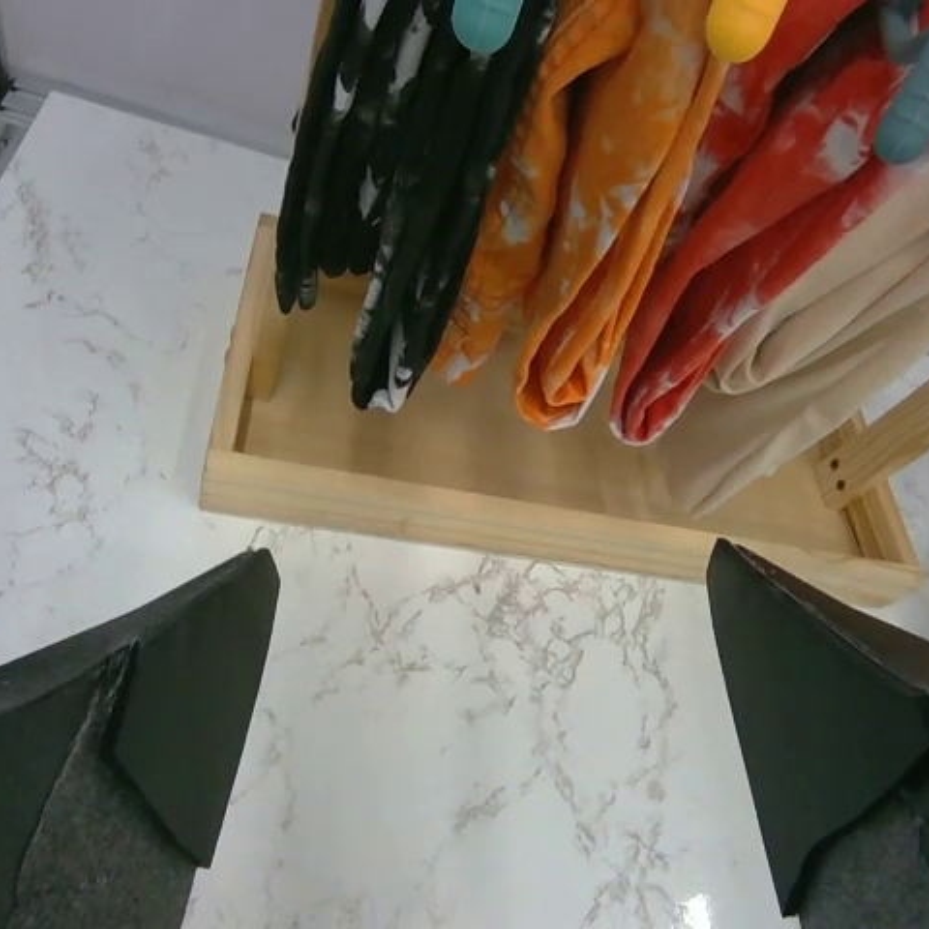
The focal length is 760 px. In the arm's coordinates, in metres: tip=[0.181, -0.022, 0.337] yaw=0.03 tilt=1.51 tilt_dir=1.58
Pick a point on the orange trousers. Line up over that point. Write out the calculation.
Orange trousers: at (587, 194)
Going straight down, the gripper lands at: (272, 848)
Error right in the image ≈ 0.051 m
Error up in the image ≈ 0.186 m
Image right, in the arm's axes = (cos(yaw), sin(yaw)) = (cos(0.03), sin(0.03)) = (1.000, 0.030)
Image up, in the arm's axes = (-sin(yaw), cos(yaw)) = (-0.030, 1.000)
Move = error right × image right + error up × image up = 0.051 × (1.000, 0.030) + 0.186 × (-0.030, 1.000) = (0.045, 0.188) m
Goal = tip + move = (0.181, -0.022) + (0.045, 0.188) = (0.226, 0.166) m
Length of the move = √(0.045² + 0.188²) = 0.193 m
Lined up before the move (within 0.02 m)? 0.193 ≥ 0.02, so no
